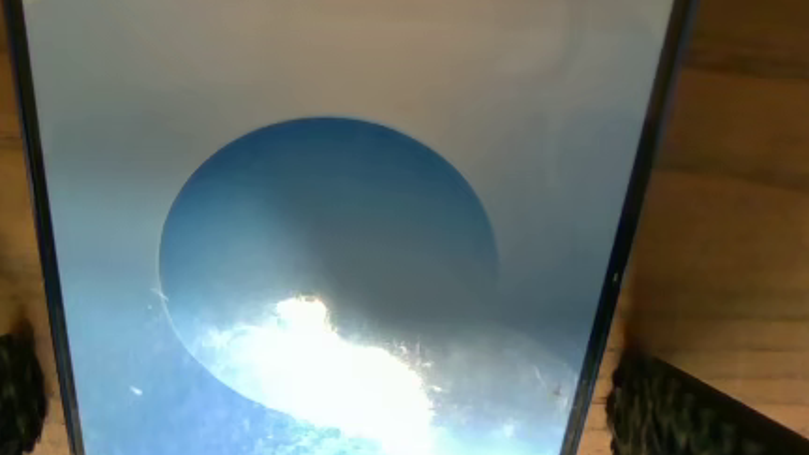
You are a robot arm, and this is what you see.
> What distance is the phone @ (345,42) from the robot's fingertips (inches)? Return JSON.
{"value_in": 2.2}
